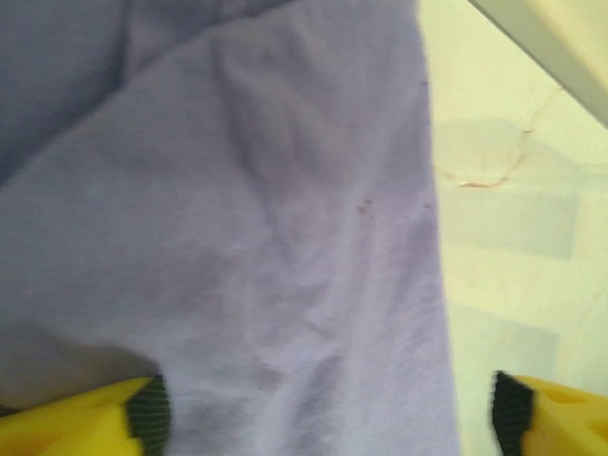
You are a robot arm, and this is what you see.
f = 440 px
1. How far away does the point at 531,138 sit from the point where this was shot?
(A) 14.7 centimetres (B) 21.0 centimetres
(B) 21.0 centimetres
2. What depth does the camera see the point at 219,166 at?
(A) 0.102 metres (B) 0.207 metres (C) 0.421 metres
(A) 0.102 metres
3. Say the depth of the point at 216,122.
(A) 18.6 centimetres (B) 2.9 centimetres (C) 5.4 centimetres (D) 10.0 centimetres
(D) 10.0 centimetres
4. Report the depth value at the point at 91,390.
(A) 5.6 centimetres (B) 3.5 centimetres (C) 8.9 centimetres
(C) 8.9 centimetres
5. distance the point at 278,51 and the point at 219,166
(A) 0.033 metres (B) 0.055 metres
(A) 0.033 metres
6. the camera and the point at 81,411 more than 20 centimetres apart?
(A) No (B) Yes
(A) No
